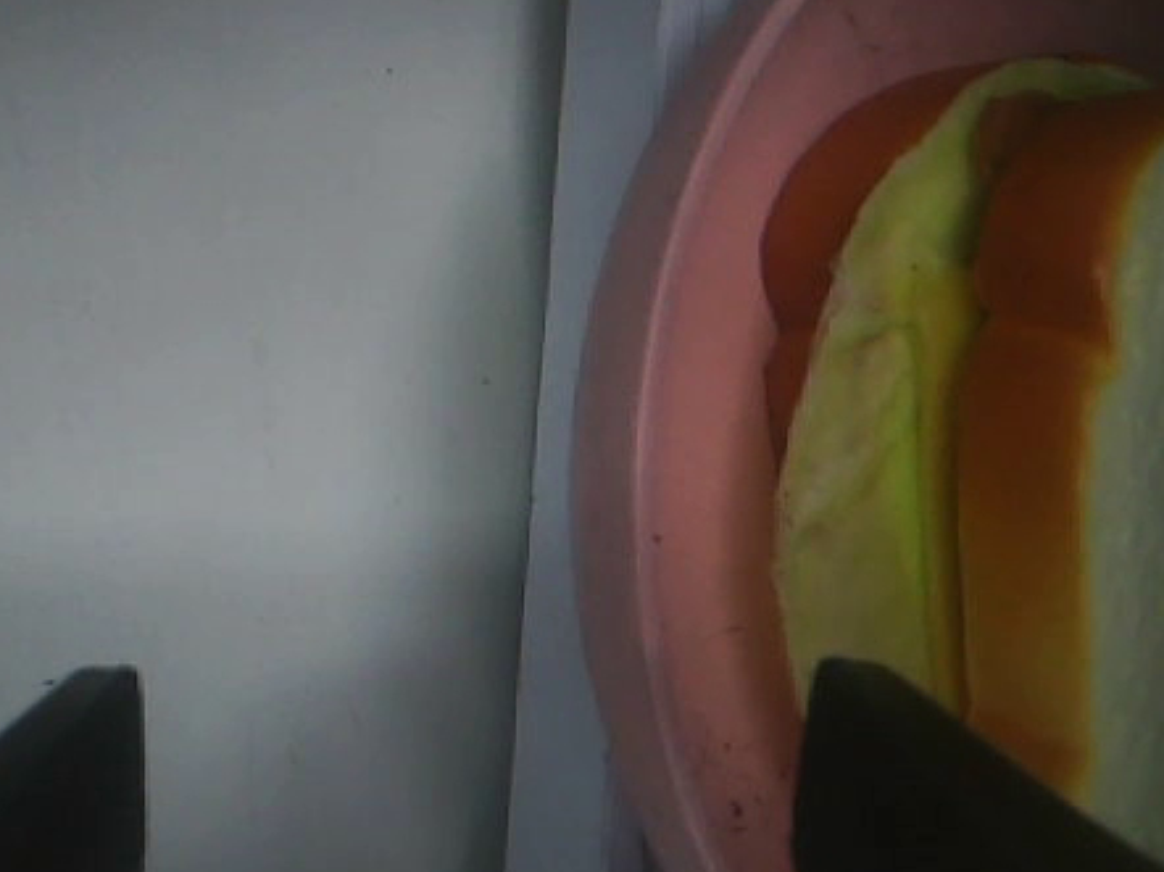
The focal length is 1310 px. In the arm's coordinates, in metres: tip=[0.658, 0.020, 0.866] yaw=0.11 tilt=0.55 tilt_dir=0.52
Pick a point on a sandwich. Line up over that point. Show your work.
Sandwich: at (999, 417)
Spot straight below the gripper: (105, 497)
Gap right in the image ≈ 0.120 m
Gap up in the image ≈ 0.018 m
Image right, in the arm's axes = (cos(yaw), sin(yaw)) = (cos(0.11), sin(0.11)) = (0.994, 0.110)
Image up, in the arm's axes = (-sin(yaw), cos(yaw)) = (-0.110, 0.994)
Move = gap right · image right + gap up · image up = 0.120 · (0.994, 0.110) + 0.018 · (-0.110, 0.994) = (0.117, 0.031) m
Goal = tip + move = (0.658, 0.020) + (0.117, 0.031) = (0.775, 0.051) m
Length of the move = √(0.117² + 0.031²) = 0.121 m
Lined up already (within 0.02 m)? 0.121 ≥ 0.02, so no
